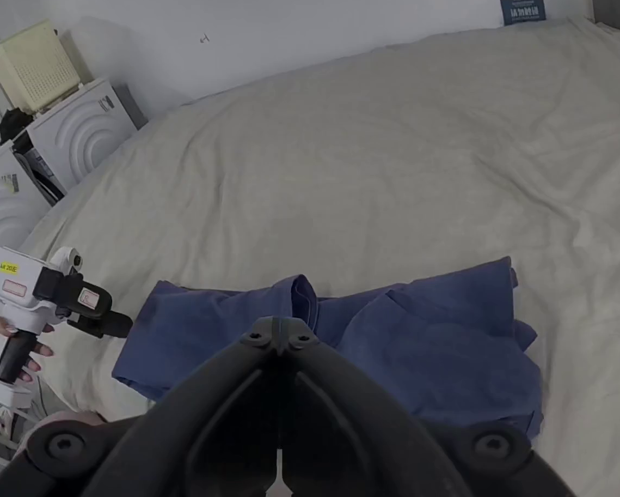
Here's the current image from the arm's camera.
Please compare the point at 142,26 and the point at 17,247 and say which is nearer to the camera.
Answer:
point at 17,247
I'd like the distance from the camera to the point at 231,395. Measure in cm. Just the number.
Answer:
7.0
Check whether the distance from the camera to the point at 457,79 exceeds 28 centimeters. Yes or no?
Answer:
yes
